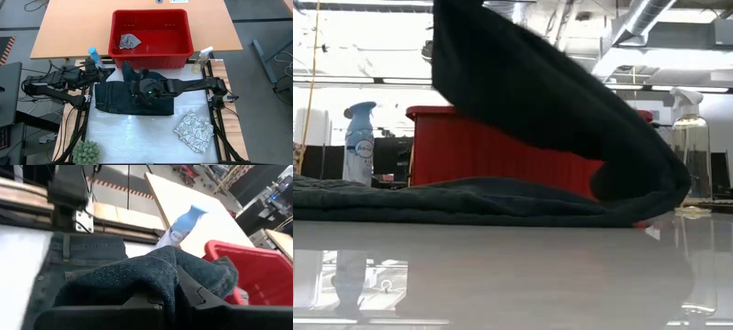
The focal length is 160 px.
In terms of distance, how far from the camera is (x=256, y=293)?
0.623 meters

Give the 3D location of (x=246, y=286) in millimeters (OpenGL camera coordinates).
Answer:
(409, -160, -649)

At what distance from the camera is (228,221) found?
1127mm

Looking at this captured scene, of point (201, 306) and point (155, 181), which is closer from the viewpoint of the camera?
point (201, 306)

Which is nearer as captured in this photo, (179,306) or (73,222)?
(179,306)

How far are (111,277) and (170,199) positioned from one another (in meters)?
0.845

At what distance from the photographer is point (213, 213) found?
109.5cm

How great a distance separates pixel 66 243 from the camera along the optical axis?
0.391 meters

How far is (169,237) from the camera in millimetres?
503

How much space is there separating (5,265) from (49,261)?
0.090 meters

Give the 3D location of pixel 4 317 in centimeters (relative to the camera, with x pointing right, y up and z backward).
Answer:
(-26.3, -13.0, -30.3)

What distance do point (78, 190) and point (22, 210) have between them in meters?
0.177

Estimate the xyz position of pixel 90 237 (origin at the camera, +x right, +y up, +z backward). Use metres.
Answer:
(-0.148, 0.025, -0.428)

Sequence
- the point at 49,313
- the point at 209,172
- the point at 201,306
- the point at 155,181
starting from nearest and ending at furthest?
the point at 49,313 < the point at 201,306 < the point at 155,181 < the point at 209,172

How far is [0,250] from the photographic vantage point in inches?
14.53

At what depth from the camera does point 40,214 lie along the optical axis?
457 millimetres

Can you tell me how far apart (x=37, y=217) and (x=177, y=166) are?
3.477m

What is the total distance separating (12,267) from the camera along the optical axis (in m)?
0.359

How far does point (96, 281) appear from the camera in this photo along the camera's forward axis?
0.283ft

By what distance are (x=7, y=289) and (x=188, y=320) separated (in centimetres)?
40.5

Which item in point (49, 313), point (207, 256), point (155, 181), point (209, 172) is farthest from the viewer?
point (209, 172)

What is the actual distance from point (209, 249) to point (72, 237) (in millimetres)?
330

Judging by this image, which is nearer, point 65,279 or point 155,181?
point 65,279
